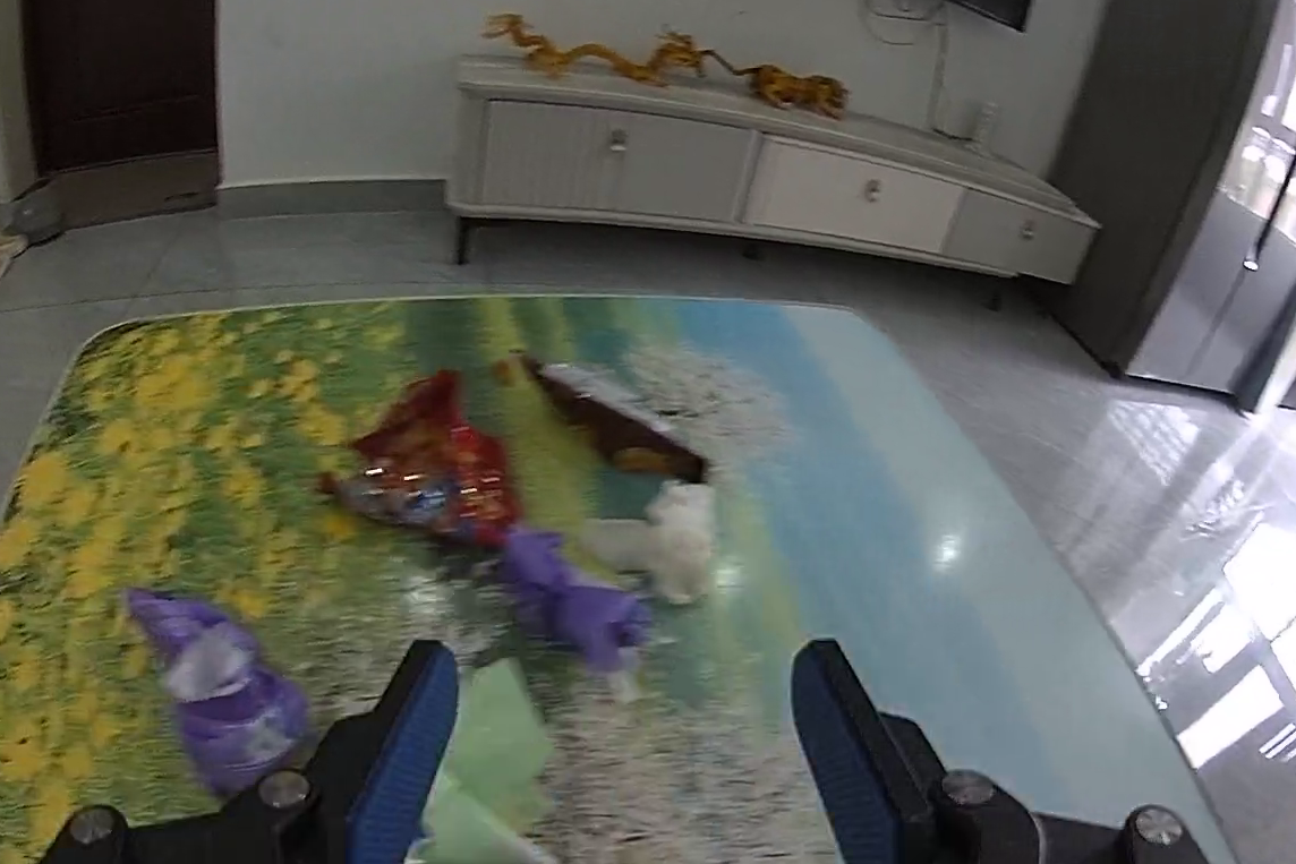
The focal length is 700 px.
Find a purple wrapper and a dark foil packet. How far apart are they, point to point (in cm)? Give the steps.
Purple wrapper: at (228, 692), depth ≈ 17.4 cm
Dark foil packet: at (625, 427), depth ≈ 33.4 cm
Offset across the image ≈ 14.5 cm
Depth offset = 33.4 - 17.4 = 16.0 cm
Total distance = √(offset across the image² + depth offset²) = √(14.5² + 16.0²) = 21.6 cm
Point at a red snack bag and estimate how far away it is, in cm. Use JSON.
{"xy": [438, 472], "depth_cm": 28.6}
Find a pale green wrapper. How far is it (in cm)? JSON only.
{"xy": [489, 783], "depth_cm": 19.4}
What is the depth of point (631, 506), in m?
0.332
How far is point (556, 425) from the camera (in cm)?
36.7
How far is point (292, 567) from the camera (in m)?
0.270
